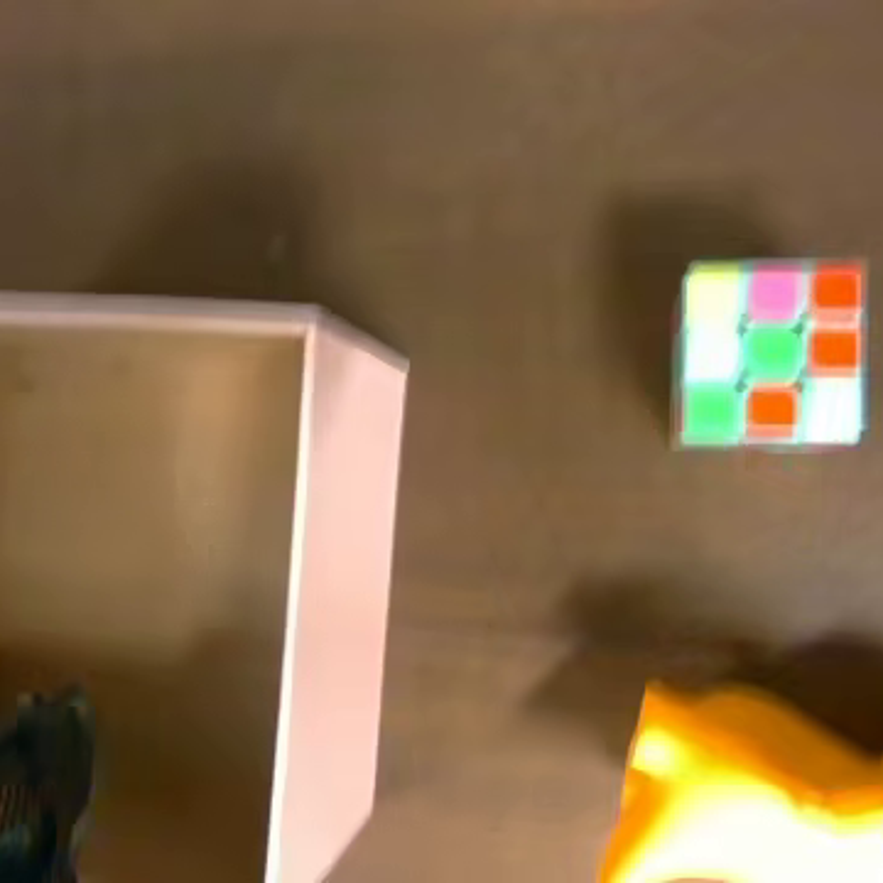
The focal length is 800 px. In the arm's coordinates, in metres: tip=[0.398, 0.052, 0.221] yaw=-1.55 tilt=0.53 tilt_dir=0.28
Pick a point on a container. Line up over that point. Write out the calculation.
Container: at (87, 477)
Where the gripper would land: (567, 570)
Gap right in the image: about -0.214 m
Gap up in the image: about 0.037 m
Image right, in the arm's axes = (cos(yaw), sin(yaw)) = (cos(-1.55), sin(-1.55)) = (0.021, -1.000)
Image up, in the arm's axes = (-sin(yaw), cos(yaw)) = (1.000, 0.021)
Move = gap right * image right + gap up * image up = -0.214 * (0.021, -1.000) + 0.037 * (1.000, 0.021) = (0.033, 0.215) m
New position = tip + move = (0.398, 0.052) + (0.033, 0.215) = (0.431, 0.267) m
Length of the move = sqrt(0.033^2 + 0.215^2) = 0.218 m
Lined up before the move (within 0.02 m)? 0.218 >= 0.02, so no
